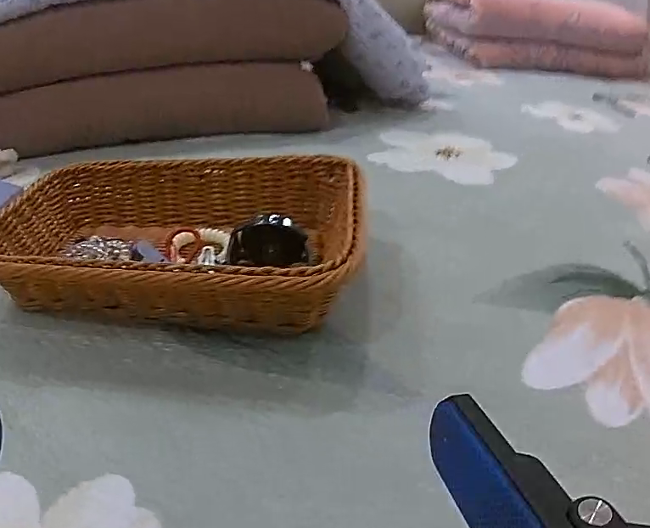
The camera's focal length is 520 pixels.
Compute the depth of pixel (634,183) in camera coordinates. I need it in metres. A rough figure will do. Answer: approximately 0.59 m
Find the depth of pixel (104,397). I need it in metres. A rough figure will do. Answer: approximately 0.29 m
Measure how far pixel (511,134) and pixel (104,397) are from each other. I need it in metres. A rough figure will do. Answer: approximately 0.68 m
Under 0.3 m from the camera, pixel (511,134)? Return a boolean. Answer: false
